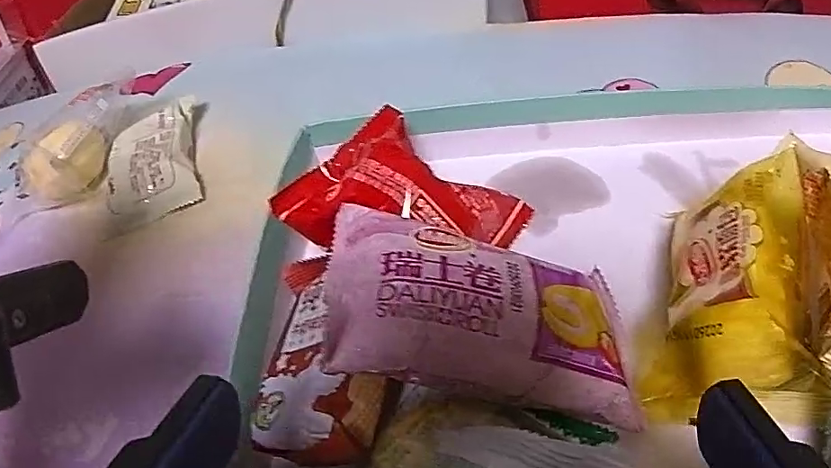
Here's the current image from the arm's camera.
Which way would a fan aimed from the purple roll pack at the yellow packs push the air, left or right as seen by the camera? right
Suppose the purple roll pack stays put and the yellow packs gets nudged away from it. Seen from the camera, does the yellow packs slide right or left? right
